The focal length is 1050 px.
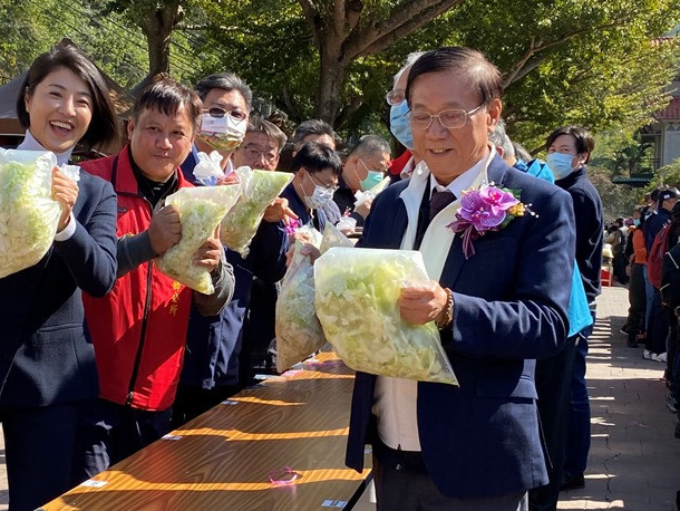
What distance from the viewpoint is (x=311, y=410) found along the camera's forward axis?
14.2 ft

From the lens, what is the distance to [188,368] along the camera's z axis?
14.3 ft

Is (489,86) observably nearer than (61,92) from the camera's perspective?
Yes

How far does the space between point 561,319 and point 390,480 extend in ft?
1.98

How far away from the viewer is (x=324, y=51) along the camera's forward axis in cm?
2016

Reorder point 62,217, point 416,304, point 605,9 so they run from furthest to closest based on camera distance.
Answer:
point 605,9, point 62,217, point 416,304

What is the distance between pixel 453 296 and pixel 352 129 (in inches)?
1030

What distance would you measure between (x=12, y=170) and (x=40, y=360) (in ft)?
1.99

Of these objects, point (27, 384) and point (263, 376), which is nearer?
point (27, 384)

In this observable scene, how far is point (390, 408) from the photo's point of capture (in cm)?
276

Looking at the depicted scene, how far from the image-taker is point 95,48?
1845 inches

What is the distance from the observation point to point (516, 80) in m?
28.1

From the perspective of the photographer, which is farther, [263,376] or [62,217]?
[263,376]

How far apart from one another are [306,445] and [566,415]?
2.39 meters

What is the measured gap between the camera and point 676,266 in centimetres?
775

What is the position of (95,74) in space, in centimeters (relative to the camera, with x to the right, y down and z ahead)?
(-77, -57, 327)

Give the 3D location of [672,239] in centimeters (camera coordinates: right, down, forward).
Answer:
(304, -15, 992)

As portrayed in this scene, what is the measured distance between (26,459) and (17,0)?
1808 inches

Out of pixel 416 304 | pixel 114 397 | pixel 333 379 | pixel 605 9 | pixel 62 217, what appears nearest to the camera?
pixel 416 304

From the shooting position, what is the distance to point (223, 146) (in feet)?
15.0

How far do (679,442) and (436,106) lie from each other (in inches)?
278

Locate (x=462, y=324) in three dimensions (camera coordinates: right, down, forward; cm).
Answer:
(28, 16, 246)

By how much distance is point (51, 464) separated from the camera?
10.2 feet
